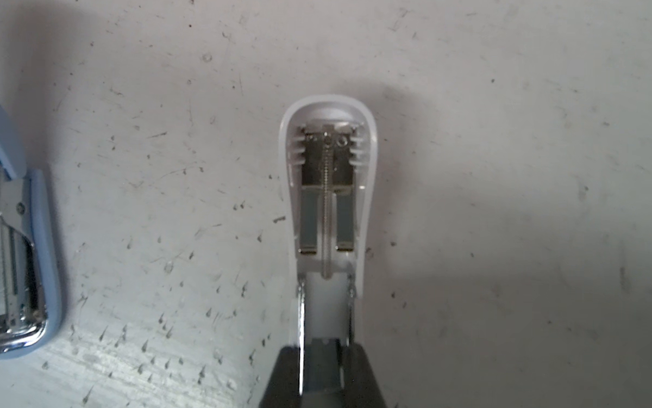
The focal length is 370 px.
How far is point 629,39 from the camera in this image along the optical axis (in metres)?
0.141

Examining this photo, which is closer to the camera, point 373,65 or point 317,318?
point 317,318

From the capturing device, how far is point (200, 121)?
5.40 inches

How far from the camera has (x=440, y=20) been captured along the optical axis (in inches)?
5.54

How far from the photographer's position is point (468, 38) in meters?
0.140

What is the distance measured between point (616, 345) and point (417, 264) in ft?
0.235

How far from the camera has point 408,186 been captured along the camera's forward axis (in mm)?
136

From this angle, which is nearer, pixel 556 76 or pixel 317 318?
pixel 317 318

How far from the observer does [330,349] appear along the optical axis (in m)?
0.116

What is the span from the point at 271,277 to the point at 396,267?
44mm

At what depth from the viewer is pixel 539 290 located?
13.4 centimetres

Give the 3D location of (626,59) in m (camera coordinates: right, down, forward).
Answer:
(0.119, -0.054, 0.140)

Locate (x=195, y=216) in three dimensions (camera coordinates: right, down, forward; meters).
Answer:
(-0.048, 0.004, 0.135)

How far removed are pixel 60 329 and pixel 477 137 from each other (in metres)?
0.163

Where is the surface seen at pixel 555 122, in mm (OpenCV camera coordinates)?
(88, -30, 138)

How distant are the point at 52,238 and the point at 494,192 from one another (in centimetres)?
16.2

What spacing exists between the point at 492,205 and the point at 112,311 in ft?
0.459

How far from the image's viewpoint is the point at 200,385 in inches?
5.18

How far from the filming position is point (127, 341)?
13.2 centimetres

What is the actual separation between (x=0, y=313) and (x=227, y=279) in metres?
0.069
